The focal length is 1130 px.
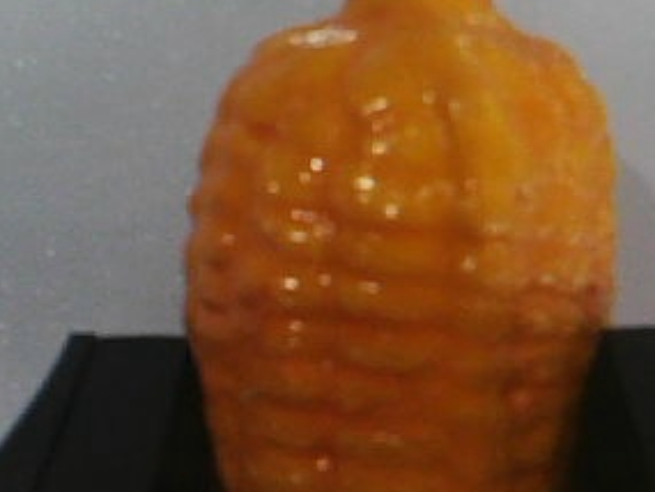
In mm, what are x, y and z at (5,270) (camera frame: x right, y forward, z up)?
(-41, 149, -3)

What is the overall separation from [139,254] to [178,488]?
5.1cm

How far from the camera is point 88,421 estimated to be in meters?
0.098

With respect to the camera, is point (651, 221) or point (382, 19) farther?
point (651, 221)

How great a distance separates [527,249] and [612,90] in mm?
41

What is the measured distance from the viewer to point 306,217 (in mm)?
97

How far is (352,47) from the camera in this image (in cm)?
10.0

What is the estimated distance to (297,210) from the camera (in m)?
0.098

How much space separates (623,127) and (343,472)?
0.056 meters

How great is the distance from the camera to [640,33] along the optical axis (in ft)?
0.423

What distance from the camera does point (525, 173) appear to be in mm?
97

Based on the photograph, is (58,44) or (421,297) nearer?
(421,297)

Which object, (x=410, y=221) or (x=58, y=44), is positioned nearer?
(x=410, y=221)

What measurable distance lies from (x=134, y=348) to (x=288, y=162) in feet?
0.078

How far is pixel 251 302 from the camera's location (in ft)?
0.329

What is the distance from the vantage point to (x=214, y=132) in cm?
10.6

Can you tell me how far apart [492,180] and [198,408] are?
34 mm

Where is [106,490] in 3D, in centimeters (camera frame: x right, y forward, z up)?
(-1.7, 9.1, -1.9)

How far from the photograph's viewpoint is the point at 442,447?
10.0 cm

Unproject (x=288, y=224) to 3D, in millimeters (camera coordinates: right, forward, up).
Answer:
(-3, 98, 2)
